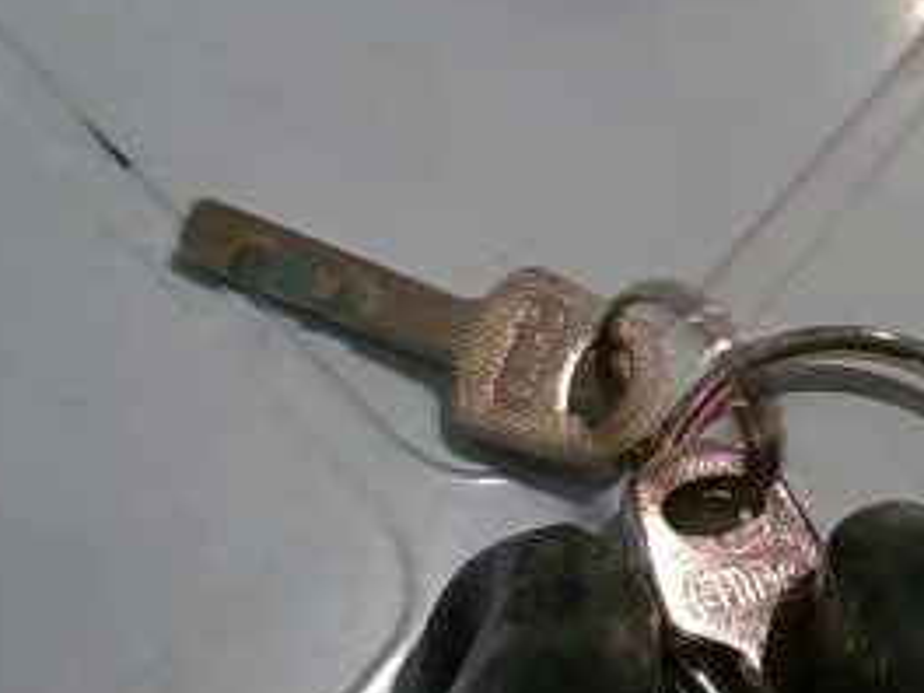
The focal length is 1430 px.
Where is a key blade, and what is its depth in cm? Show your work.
Location: (404, 316)
Edges: (184, 228), (460, 340)
Apparent size = sqrt((460 - 184)**2 + (340 - 228)**2) = 298 px
Physical size ~ 2.4 cm
Distance from the camera = focal length * physical size / apparent size = 1430 * 2.4 / 298 = 11.5 cm
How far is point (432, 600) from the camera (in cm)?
10.8
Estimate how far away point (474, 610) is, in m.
0.10
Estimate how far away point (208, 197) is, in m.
0.12
